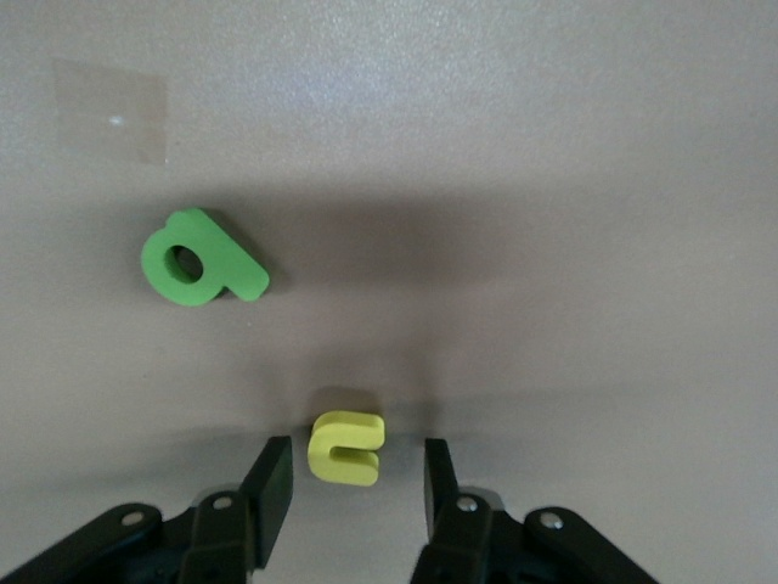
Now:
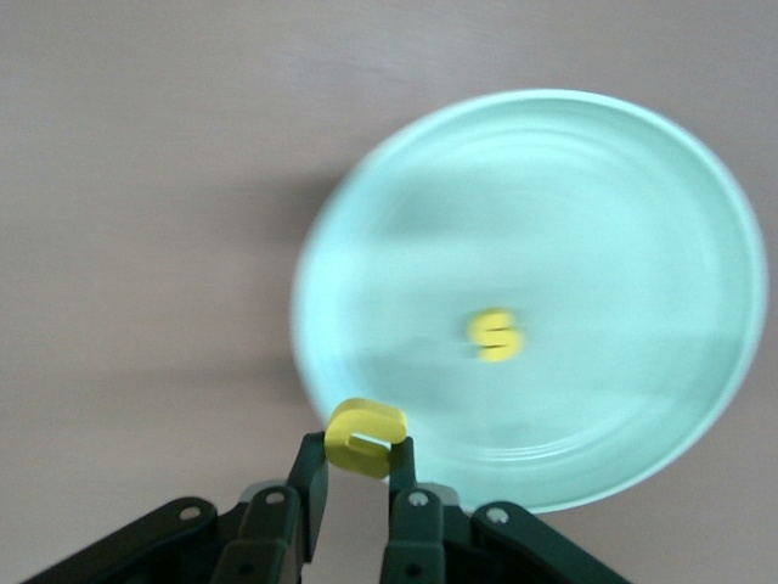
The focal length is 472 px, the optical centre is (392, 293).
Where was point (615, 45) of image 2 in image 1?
out of view
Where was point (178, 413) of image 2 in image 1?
[710, 283]
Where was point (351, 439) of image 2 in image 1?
moved
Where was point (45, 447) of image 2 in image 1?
[448, 371]
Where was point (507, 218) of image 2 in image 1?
out of view
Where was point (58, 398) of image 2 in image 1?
[500, 271]
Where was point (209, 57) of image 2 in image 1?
out of view
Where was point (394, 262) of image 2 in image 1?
out of view
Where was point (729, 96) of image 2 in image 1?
out of view
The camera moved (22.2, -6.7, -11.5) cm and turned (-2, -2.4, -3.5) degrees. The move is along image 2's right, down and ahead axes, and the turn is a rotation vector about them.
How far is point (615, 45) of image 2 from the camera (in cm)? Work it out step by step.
In image 1: out of view, so can't triangulate
Depth ≈ 18.8 cm
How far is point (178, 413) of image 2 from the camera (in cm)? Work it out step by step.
In image 1: (710, 283)
Lens distortion: small
Without the rotation = (710, 283) rotated by (2, 2.4, 3.5) degrees = (740, 287)
Parallax in x = 740 - 178 = 562 px
Pixels from centre = 740 - 392 = 348 px
Depth = (focal length × move right - pixels from centre × move ahead) / parallax = (472 × 22.2 - 348 × (-11.5)) / 562 = (10478.4 - (-4002)) / 562 = 14480.4 / 562 = 25.8 cm
